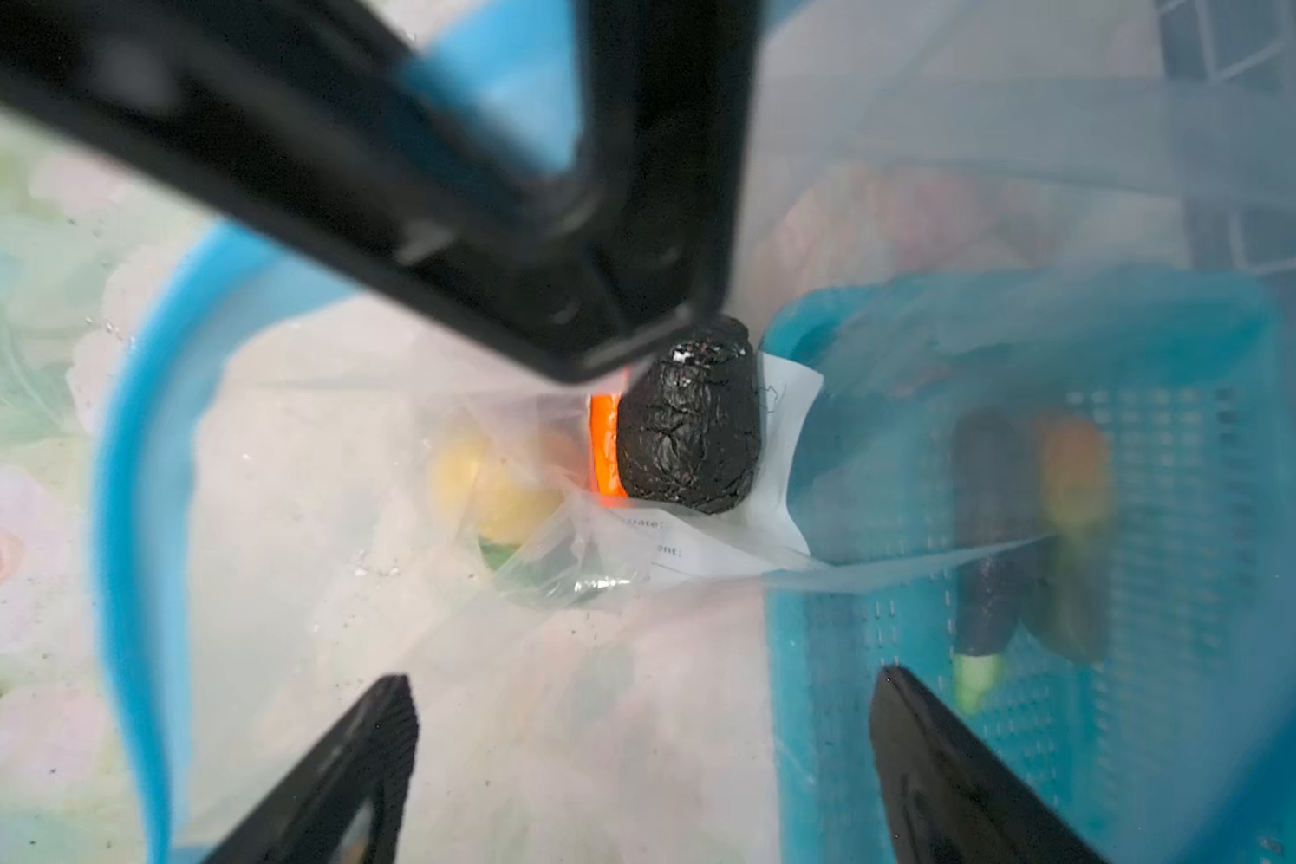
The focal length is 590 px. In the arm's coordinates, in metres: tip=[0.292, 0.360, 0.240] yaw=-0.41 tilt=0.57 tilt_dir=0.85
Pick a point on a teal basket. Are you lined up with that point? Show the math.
Teal basket: at (1170, 399)
Spot straight below the gripper: (545, 500)
Gap right in the picture ≈ 0.330 m
Gap up in the picture ≈ 0.051 m
Picture right, in the arm's axes = (cos(yaw), sin(yaw)) = (cos(-0.41), sin(-0.41)) = (0.917, -0.399)
Picture up, in the arm's axes = (-sin(yaw), cos(yaw)) = (0.399, 0.917)
Move = gap right × picture right + gap up × picture up = 0.330 × (0.917, -0.399) + 0.051 × (0.399, 0.917) = (0.323, -0.085) m
New position = tip + move = (0.292, 0.360) + (0.323, -0.085) = (0.615, 0.275) m
Length of the move = √(0.323² + (-0.085)²) = 0.334 m
Lined up (within 0.02 m)? 0.334 ≥ 0.02, so no
